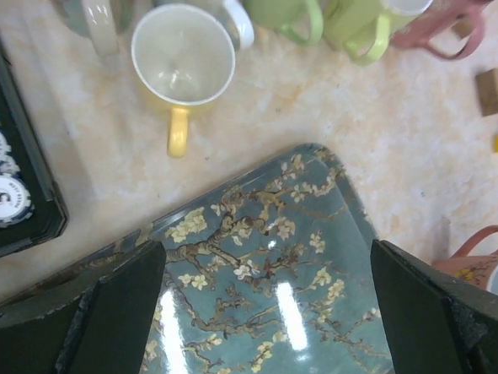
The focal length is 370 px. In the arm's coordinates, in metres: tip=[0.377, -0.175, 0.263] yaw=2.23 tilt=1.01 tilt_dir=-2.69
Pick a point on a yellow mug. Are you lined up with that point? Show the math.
Yellow mug: at (182, 63)
Going straight down, the gripper lands at: (191, 245)
Gap right in the image ≈ -0.018 m
Gap up in the image ≈ 0.176 m
Image right, in the arm's axes = (cos(yaw), sin(yaw)) = (cos(2.23), sin(2.23)) = (-0.612, 0.790)
Image up, in the arm's axes = (-sin(yaw), cos(yaw)) = (-0.790, -0.612)
Move = gap right × image right + gap up × image up = -0.018 × (-0.612, 0.790) + 0.176 × (-0.790, -0.612) = (-0.128, -0.122) m
New position = tip + move = (0.377, -0.175) + (-0.128, -0.122) = (0.249, -0.297) m
Length of the move = √((-0.128)² + (-0.122)²) = 0.177 m
Lined up (within 0.02 m)? 0.177 ≥ 0.02, so no
